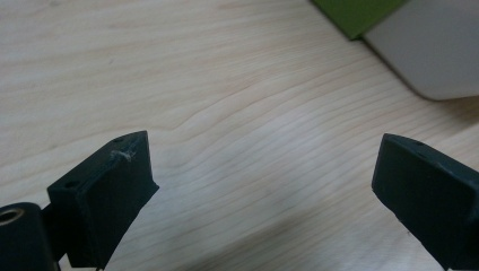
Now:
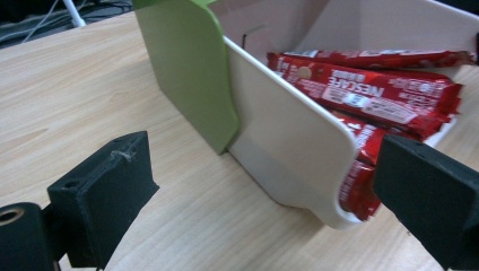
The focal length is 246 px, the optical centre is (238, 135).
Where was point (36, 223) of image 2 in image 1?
on the gripper
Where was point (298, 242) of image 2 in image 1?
[442, 134]
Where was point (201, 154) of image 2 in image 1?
[328, 36]
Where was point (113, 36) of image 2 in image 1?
out of view
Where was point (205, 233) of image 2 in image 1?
[337, 103]
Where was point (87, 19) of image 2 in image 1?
out of view
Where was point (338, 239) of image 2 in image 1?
out of view
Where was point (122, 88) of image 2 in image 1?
out of view
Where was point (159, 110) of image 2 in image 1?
out of view
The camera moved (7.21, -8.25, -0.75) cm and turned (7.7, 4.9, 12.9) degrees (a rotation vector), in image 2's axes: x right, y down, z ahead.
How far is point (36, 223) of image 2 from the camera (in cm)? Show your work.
In image 1: it moves with the camera, so can't triangulate
Estimated depth ≈ 5.3 cm
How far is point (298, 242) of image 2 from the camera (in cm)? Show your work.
In image 1: (442, 134)
Lens distortion: small
Corrected for the turn = (442, 134) rotated by (-7.7, -4.9, -12.9) degrees = (407, 126)
Parallax in y = 126 − 242 = -116 px
Pixels from centre = 126 − 135 = -9 px
Depth = (focal length × move down − pixels from centre × move ahead) ÷ parallax = (246 × (-8.25) − (-9) × (-0.75)) ÷ (-116) = (-2029.5 − 6.75) ÷ (-116) = -2036.25 ÷ (-116) = 17.6 cm
